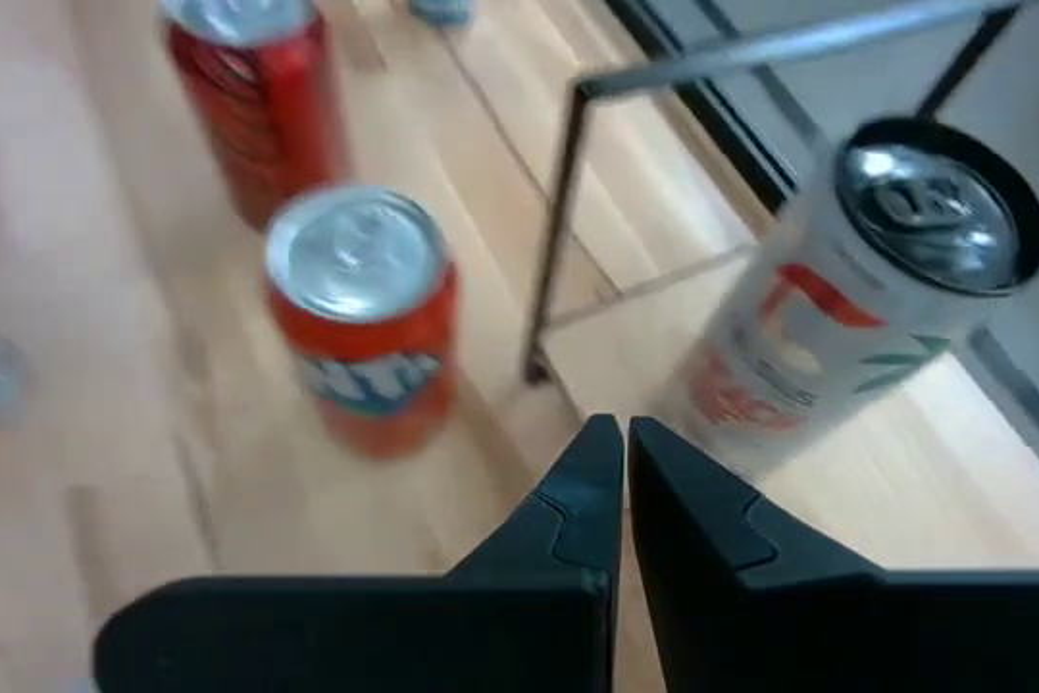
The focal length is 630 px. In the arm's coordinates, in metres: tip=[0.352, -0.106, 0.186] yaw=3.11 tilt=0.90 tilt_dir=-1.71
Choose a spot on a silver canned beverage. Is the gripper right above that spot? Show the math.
Silver canned beverage: pixel (909, 241)
Spot straight below the gripper: (541, 607)
Error right in the picture: about 0.063 m
Error up in the picture: about 0.051 m
Picture right, in the arm's axes = (cos(yaw), sin(yaw)) = (cos(3.11), sin(3.11)) = (-1.000, 0.032)
Picture up, in the arm's axes = (-sin(yaw), cos(yaw)) = (-0.032, -1.000)
Move = error right * picture right + error up * picture up = 0.063 * (-1.000, 0.032) + 0.051 * (-0.032, -1.000) = (-0.065, -0.049) m
Target = tip + move = (0.352, -0.106) + (-0.065, -0.049) = (0.287, -0.155) m
Length of the move = sqrt((-0.065)^2 + (-0.049)^2) = 0.081 m
Lined up (within 0.02 m)? 0.081 >= 0.02, so no
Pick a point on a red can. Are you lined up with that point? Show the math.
Red can: pixel (249, 47)
Spot straight below the gripper: (541, 607)
Error right in the picture: about -0.133 m
Error up in the picture: about 0.181 m
Picture right, in the arm's axes = (cos(yaw), sin(yaw)) = (cos(3.11), sin(3.11)) = (-1.000, 0.032)
Picture up, in the arm's axes = (-sin(yaw), cos(yaw)) = (-0.032, -1.000)
Move = error right * picture right + error up * picture up = -0.133 * (-1.000, 0.032) + 0.181 * (-0.032, -1.000) = (0.127, -0.185) m
Target = tip + move = (0.352, -0.106) + (0.127, -0.185) = (0.479, -0.291) m
Length of the move = sqrt(0.127^2 + (-0.185)^2) = 0.224 m
Lined up (within 0.02 m)? 0.224 >= 0.02, so no
